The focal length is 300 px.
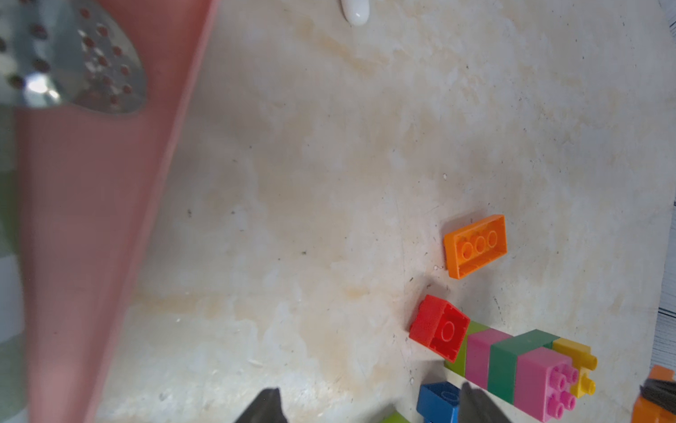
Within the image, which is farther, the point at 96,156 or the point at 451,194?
the point at 451,194

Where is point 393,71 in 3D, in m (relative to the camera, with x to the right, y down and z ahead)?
(0.037, -0.083, 0.194)

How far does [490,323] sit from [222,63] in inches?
10.58

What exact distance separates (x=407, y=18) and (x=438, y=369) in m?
0.23

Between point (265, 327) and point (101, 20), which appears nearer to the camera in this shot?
point (101, 20)

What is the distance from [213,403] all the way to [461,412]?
0.12 metres

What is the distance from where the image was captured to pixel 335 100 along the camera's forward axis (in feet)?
0.57

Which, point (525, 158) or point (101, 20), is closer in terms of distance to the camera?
point (101, 20)

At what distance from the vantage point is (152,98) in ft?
0.43

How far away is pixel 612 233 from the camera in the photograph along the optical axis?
39.1 cm

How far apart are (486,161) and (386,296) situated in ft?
0.46

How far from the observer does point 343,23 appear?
0.18m

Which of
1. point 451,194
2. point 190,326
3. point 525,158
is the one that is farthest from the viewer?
point 525,158

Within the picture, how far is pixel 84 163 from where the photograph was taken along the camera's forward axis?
0.12 m

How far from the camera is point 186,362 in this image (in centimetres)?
14.0

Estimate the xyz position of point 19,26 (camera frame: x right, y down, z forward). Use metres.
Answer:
(-0.066, -0.036, 0.071)

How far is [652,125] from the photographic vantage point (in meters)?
0.46

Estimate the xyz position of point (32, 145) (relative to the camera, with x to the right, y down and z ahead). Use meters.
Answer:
(-0.103, -0.021, 0.113)

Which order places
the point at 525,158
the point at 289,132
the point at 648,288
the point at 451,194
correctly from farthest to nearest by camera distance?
the point at 648,288 → the point at 525,158 → the point at 451,194 → the point at 289,132

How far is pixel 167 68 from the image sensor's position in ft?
0.44

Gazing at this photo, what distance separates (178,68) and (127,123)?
3.0cm

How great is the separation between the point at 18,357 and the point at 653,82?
0.75 metres

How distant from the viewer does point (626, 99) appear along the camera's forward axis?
397 millimetres
